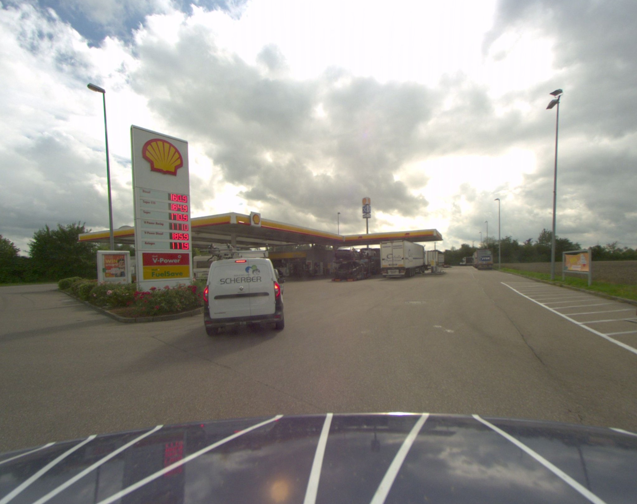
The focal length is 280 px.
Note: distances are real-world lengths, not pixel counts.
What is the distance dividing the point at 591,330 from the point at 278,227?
2343 cm

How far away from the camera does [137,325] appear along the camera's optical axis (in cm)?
911

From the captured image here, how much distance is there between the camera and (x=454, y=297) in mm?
12424

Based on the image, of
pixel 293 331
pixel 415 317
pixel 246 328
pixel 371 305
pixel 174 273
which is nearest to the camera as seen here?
pixel 246 328

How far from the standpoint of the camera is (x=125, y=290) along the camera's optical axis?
13.6 meters

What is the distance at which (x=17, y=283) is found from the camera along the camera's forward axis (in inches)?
1607

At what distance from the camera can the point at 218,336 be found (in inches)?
285

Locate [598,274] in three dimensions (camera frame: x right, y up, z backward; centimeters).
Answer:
(1919, -154, -1848)

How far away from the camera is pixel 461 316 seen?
818 cm

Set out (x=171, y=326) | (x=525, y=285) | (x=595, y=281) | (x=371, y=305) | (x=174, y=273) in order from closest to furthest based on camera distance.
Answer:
(x=171, y=326), (x=371, y=305), (x=174, y=273), (x=595, y=281), (x=525, y=285)

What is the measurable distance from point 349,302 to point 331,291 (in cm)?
541

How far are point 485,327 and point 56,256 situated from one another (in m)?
60.5

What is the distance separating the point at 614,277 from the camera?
1594 centimetres

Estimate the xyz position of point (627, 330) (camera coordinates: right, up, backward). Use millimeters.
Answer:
(7101, -1801, -6082)

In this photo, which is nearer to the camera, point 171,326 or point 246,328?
point 246,328

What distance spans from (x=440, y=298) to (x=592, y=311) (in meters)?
5.08

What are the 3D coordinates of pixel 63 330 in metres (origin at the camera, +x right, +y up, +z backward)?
(-7.81, -2.42, -8.94)

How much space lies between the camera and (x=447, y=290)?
15.2 meters

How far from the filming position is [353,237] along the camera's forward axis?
133 feet

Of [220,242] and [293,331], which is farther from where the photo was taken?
[220,242]

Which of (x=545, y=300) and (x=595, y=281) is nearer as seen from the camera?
(x=545, y=300)

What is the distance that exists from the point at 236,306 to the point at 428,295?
10.6 meters

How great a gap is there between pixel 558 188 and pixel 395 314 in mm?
17817
